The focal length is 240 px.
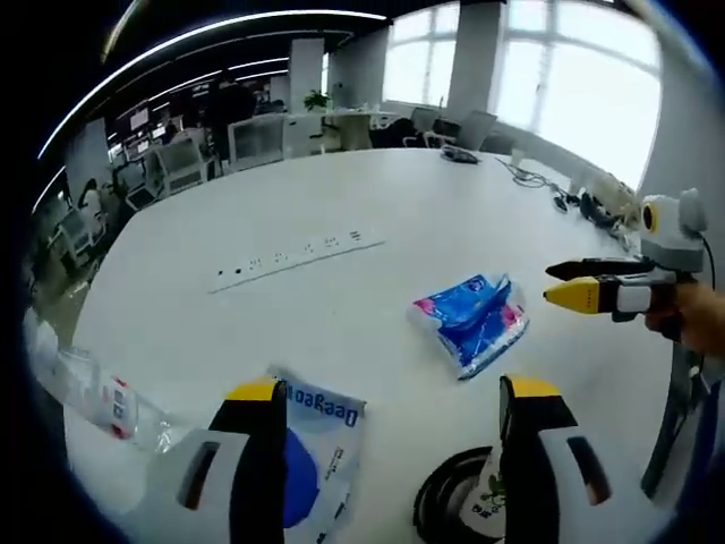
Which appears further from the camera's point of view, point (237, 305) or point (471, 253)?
point (471, 253)

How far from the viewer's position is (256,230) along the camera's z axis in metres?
0.391

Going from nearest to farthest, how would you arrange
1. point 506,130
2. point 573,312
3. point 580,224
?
1. point 573,312
2. point 580,224
3. point 506,130

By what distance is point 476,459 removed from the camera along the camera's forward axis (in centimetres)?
15.3

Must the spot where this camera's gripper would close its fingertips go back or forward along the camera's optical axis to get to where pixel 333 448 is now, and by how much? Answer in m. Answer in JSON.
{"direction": "forward", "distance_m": 0.032}

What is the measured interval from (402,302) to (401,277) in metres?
0.045

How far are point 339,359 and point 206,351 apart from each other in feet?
0.535

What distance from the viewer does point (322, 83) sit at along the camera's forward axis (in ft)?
12.912

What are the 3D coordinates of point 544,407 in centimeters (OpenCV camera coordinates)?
(6.3, 5.1, 7.0)

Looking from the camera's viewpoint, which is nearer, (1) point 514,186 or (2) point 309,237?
(2) point 309,237

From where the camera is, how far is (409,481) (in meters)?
0.148

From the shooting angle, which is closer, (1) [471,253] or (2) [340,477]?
(2) [340,477]

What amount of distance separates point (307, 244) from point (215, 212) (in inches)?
11.91

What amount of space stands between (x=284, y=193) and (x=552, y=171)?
1569mm

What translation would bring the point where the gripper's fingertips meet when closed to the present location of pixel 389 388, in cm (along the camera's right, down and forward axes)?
(0.6, 5.4, 9.0)

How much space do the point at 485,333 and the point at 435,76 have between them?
11.622ft

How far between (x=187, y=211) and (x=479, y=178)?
89.5cm

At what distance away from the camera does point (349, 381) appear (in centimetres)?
21.6

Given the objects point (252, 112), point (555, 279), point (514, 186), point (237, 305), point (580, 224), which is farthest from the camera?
point (252, 112)

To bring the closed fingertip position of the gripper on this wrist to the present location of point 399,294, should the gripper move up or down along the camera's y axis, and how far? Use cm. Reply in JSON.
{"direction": "up", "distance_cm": 3.1}

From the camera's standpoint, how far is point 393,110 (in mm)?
3301

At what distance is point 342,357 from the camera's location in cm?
23.5

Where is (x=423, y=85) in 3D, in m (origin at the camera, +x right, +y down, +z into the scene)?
(0.536, -2.783, 2.592)

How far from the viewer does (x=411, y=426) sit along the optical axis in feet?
0.612

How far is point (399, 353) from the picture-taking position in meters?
0.244

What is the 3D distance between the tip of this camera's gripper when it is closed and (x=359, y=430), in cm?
8.5

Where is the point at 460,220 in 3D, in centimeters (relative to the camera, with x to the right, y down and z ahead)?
(15.3, -12.0, 46.6)
